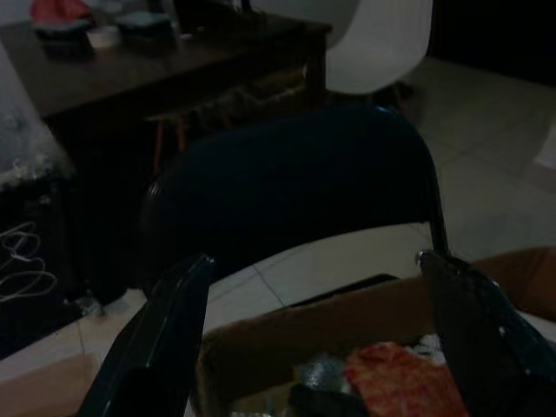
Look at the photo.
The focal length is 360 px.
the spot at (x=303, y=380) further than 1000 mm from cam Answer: No.
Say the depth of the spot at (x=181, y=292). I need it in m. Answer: Depth: 0.082 m.
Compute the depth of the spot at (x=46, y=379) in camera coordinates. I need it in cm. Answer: Roughly 21.6 cm from the viewpoint.
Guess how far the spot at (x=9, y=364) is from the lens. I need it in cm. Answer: The depth is 98.2 cm.
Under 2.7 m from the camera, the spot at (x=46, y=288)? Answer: Yes.
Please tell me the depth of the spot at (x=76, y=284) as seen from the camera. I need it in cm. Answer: 102.1 cm from the camera.
